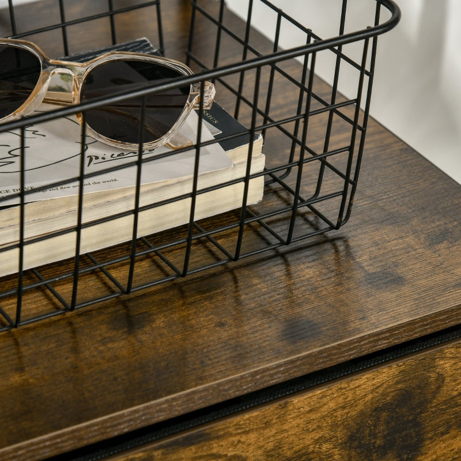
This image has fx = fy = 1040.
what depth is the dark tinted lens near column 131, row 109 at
19in, roughly.
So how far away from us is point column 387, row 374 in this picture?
It's roughly 19in from the lens.
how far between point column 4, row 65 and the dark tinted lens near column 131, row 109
Looks like 3in.
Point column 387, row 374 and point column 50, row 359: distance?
I get 6in.
